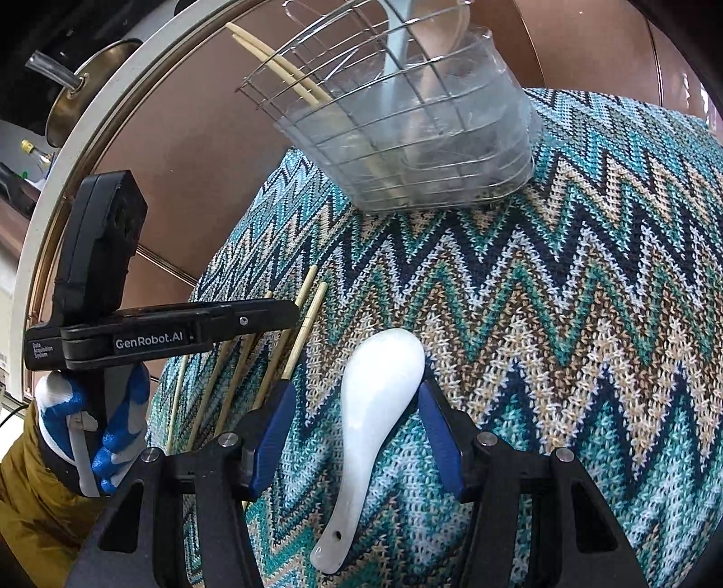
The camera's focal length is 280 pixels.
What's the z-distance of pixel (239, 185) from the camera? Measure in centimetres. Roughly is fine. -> around 40 cm
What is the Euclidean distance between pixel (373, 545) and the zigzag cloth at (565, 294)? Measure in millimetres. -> around 158 mm
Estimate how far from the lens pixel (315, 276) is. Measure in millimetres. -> around 220 mm
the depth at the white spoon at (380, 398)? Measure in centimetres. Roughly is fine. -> around 13 cm
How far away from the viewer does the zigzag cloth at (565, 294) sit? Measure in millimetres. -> around 109 mm
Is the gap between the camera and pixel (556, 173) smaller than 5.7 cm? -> no
